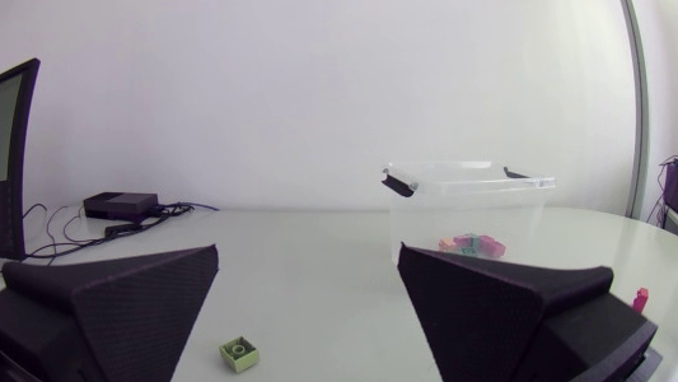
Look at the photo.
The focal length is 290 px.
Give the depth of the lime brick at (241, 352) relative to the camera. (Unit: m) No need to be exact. Approx. 0.27 m.
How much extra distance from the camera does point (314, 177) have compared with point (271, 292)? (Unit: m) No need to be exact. Approx. 0.38 m.
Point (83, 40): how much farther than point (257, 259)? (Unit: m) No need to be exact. Approx. 0.12 m.
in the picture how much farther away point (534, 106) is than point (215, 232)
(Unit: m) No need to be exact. Approx. 0.13 m.
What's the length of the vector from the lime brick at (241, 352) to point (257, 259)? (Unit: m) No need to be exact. Approx. 0.26 m.
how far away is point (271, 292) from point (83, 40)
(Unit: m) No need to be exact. Approx. 1.12 m.
